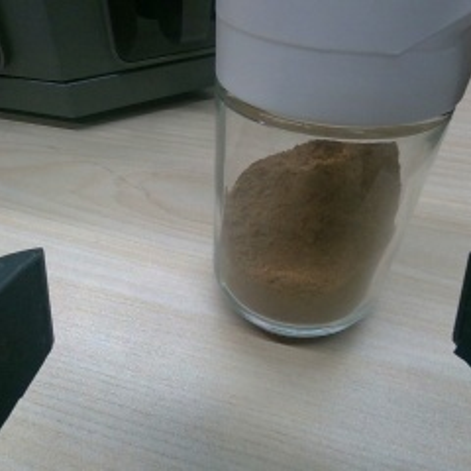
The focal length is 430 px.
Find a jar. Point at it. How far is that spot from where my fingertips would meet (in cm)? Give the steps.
Where the fingertips would meet: at (245, 260), depth ≈ 11.2 cm
Jar: at (320, 181), depth ≈ 10.1 cm
Ahead = object depth - fingertip depth = 10.1 - 11.2 = -1.1 cm
Right of the fingertips ≈ 1.7 cm
Down from the fingertips ≈ -1.9 cm
Straight-line distance = sqrt(ahead^2 + right^2 + down^2) = sqrt((-1.1)^2 + 1.7^2 + (-1.9)^2) = 2.8 cm
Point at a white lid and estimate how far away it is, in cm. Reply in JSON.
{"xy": [348, 63], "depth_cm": 8.4}
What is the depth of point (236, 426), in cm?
11.8
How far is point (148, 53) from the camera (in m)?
0.240
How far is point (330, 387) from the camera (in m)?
0.127
